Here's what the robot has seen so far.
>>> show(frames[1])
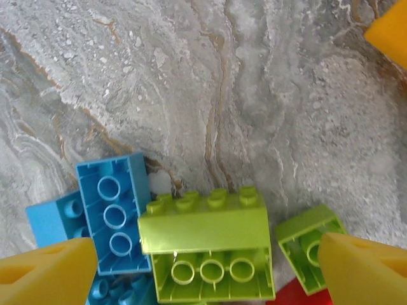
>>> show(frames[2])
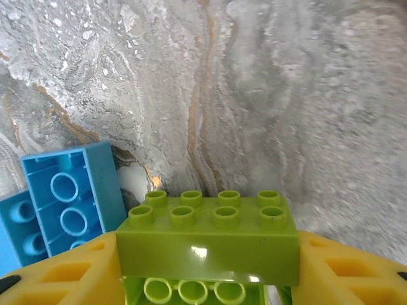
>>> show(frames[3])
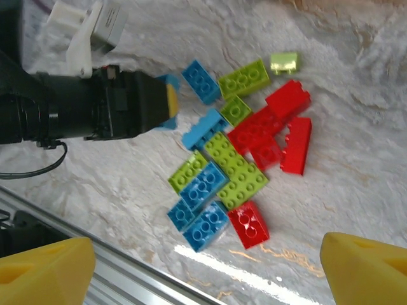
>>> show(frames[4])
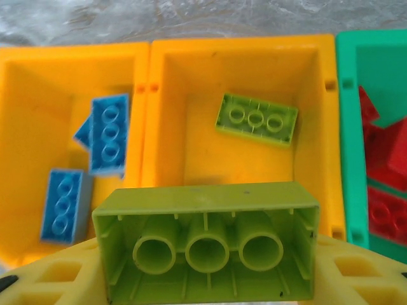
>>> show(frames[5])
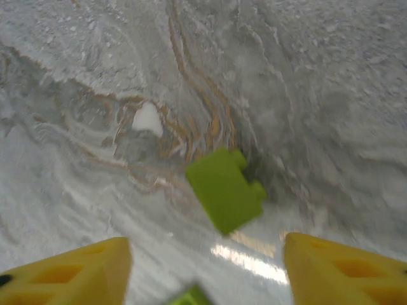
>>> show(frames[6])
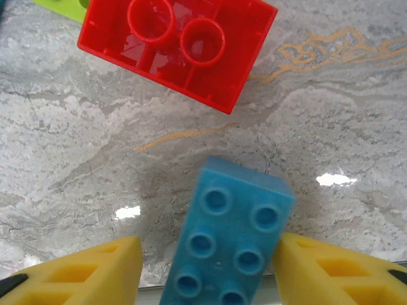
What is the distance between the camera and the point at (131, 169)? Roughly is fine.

It's roughly 10 cm from the lens.

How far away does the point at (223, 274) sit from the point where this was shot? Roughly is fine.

About 9 cm.

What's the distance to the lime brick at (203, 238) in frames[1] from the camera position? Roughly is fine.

About 12 cm.

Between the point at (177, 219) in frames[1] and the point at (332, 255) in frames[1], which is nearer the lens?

The point at (332, 255) in frames[1] is closest.

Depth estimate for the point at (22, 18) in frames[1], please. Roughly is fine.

It's roughly 15 cm from the lens.

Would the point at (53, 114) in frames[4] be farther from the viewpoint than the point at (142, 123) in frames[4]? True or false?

True.

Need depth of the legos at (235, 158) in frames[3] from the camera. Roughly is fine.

32 cm or so.

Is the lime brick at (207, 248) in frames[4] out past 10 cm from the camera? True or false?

False.

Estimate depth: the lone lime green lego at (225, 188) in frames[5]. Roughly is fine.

11 cm, roughly.

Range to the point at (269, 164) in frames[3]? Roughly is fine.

The camera is 29 cm from the point at (269, 164) in frames[3].

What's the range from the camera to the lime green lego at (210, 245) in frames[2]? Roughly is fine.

8 cm.

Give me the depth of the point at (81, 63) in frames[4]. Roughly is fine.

Somewhere near 18 cm.

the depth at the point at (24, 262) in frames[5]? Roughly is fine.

Maybe 20 cm.

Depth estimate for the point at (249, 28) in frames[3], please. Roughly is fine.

Its depth is about 36 cm.

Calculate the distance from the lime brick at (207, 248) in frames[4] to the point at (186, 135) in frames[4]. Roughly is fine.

It's about 16 cm.

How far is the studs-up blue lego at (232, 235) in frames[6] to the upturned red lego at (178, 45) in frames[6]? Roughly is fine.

About 6 cm apart.

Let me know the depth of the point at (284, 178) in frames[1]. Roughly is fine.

It's roughly 14 cm from the lens.

